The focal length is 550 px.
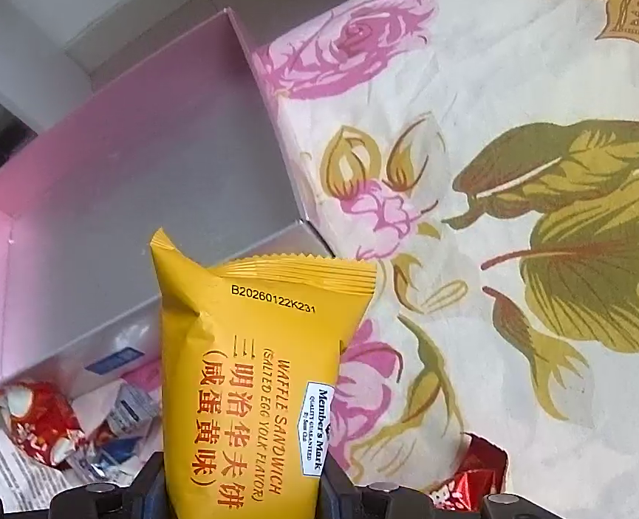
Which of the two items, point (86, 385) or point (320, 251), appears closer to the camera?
point (320, 251)

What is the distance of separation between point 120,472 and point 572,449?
206 mm

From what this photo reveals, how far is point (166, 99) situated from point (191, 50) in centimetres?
4.2

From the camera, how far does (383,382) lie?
222 mm

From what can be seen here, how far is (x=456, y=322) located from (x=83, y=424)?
0.20 meters

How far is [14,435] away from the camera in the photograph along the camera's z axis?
243mm

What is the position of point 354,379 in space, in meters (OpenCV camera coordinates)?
(0.015, 0.050, 0.228)

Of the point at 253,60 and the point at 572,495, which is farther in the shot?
the point at 253,60

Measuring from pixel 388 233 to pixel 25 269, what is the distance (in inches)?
10.47

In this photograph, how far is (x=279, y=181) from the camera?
29.5 cm

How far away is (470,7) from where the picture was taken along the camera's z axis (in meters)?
0.31

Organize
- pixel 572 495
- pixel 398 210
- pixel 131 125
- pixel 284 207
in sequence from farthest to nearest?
pixel 131 125, pixel 284 207, pixel 398 210, pixel 572 495

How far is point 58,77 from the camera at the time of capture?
37.16 inches

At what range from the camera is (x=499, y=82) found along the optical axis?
0.27 metres

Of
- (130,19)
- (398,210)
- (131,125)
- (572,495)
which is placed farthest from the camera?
(130,19)

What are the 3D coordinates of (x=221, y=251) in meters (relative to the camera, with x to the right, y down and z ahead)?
(-0.051, -0.005, 0.288)

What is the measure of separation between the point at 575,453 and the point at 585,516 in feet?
0.08

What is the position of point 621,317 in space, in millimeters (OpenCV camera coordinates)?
(122, 19, 196)

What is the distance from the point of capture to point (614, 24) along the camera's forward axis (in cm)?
26.0

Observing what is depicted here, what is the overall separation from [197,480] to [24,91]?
872mm

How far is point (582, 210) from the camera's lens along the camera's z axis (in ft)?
0.73

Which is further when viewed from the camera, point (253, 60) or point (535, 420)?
point (253, 60)

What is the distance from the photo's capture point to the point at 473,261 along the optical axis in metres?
0.23
